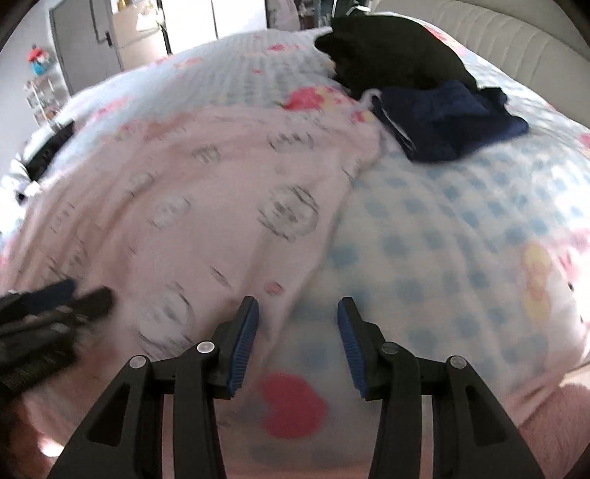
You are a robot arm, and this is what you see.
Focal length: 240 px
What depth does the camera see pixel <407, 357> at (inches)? Around 2.6 in
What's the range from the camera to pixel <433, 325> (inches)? Around 4.1 in
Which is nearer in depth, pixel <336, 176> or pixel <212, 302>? Pixel <212, 302>
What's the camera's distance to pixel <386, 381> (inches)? Around 2.4 in
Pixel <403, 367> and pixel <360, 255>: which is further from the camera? Pixel <360, 255>
